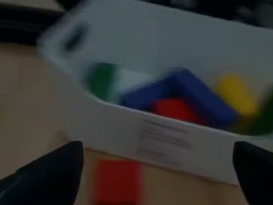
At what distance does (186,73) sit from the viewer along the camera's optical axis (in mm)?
248

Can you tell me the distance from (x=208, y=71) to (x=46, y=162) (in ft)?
0.717

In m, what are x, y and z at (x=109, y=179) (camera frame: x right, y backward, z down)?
(-0.016, -0.151, 0.048)

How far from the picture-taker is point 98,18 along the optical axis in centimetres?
24.4

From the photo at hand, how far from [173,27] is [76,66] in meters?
0.104

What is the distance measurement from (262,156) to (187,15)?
18.6 cm

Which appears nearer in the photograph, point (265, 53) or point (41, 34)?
point (265, 53)

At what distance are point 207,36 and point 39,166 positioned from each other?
0.706 ft

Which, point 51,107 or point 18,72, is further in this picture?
point 18,72

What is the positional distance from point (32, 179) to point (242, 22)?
296 mm

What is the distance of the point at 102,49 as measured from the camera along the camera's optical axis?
26.6 centimetres

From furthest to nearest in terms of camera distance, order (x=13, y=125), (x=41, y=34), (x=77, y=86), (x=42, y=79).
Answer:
(x=41, y=34), (x=42, y=79), (x=13, y=125), (x=77, y=86)

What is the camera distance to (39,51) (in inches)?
12.26

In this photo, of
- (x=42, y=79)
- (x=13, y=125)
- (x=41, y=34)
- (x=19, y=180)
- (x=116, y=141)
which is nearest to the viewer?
(x=19, y=180)

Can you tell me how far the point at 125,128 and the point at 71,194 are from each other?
83 millimetres

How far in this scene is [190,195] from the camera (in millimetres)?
182

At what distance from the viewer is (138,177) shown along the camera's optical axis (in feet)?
0.506

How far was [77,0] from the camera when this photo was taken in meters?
0.284

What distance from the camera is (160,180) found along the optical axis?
0.189 m

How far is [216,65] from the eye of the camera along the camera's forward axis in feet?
0.849

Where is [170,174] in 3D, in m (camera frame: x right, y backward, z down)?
(0.027, -0.195, 0.057)

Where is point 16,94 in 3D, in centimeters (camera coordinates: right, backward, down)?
(-11.8, -24.4, -0.8)

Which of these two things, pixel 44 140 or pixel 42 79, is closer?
pixel 44 140
